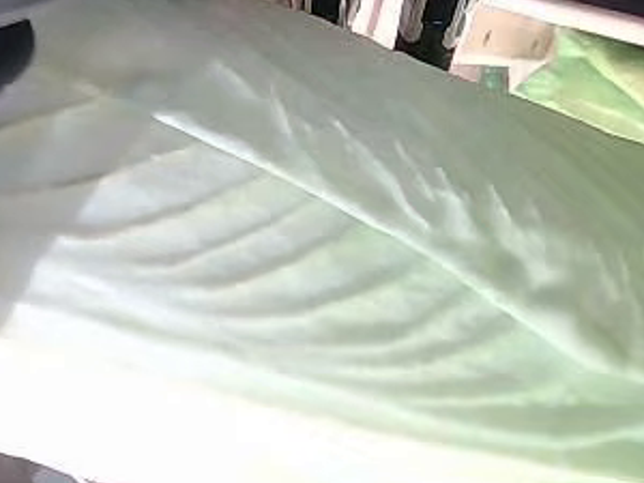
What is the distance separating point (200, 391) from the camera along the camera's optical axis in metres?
0.093

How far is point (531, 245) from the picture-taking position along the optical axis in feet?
0.330

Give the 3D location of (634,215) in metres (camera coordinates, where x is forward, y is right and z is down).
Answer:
(0.112, 0.049, -0.004)

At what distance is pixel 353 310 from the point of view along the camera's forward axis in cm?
9.5

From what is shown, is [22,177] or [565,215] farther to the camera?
[565,215]

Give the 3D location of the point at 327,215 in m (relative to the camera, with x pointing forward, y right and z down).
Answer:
(0.093, 0.001, -0.004)

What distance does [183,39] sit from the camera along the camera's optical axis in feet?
0.301

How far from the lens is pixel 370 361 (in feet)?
0.315

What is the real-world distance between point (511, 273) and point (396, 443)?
2.9cm

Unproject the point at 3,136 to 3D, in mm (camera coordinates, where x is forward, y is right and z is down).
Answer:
(84, -41, -14)

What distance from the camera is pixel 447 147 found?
0.335ft

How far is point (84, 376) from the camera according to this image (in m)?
0.092

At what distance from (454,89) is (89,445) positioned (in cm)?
7.8

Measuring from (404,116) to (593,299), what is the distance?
1.51 inches

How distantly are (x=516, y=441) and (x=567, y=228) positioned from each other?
0.032m

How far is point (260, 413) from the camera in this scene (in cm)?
9.5

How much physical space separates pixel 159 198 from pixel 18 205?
0.018 m

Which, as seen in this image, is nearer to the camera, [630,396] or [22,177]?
[22,177]

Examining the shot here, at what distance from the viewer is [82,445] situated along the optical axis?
0.325 ft
